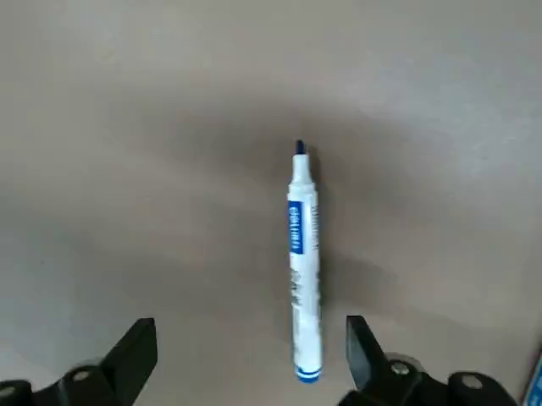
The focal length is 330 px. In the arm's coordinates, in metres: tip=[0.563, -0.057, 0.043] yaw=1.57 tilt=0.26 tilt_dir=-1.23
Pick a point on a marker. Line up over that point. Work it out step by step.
Marker: pixel (303, 263)
Spot straight below the gripper: (273, 284)
Gap right in the picture ≈ 0.019 m
Gap up in the picture ≈ 0.018 m
Picture right, in the arm's axes = (cos(yaw), sin(yaw)) = (cos(1.57), sin(1.57)) = (0.001, 1.000)
Picture up, in the arm's axes = (-sin(yaw), cos(yaw)) = (-1.000, 0.001)
Move = gap right * picture right + gap up * picture up = 0.019 * (0.001, 1.000) + 0.018 * (-1.000, 0.001) = (-0.018, 0.019) m
Target = tip + move = (0.563, -0.057) + (-0.018, 0.019) = (0.545, -0.038) m
Distance to move = sqrt((-0.018)^2 + 0.019^2) = 0.026 m
Lined up already (within 0.02 m)? 0.026 >= 0.02, so no
